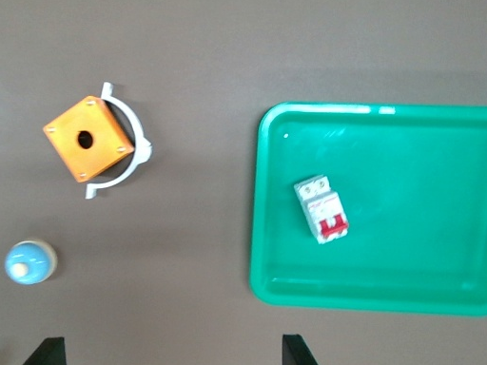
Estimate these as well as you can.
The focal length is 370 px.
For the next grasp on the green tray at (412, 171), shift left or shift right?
Hmm, right.
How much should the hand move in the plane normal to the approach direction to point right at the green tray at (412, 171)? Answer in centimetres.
The alignment correction needed for the green tray at (412, 171) in the gripper's frame is 28.8 centimetres to the right and 7.2 centimetres up.
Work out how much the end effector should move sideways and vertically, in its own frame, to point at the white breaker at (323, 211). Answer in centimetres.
Go 15.7 centimetres to the right and 2.6 centimetres up.
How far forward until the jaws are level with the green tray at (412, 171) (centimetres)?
Around 31.2 centimetres to go.
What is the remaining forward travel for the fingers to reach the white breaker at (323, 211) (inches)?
Approx. 10.3 inches.
